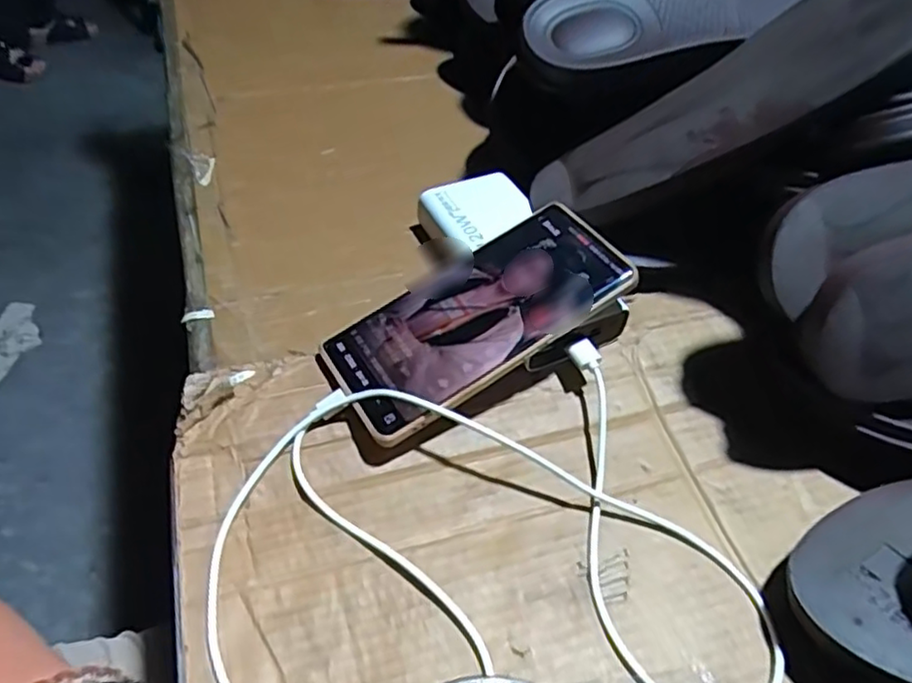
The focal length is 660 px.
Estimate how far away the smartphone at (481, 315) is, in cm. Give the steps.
Edge pixels: (354, 410), (608, 242)
Real size across the line of sight ≈ 16.6 cm
Size in pixels = √((608 - 354)² + (410 - 242)²) = 305 px
Depth = focal length · real size / size in pixels = 660 · 16.6 / 305 = 35.9 cm
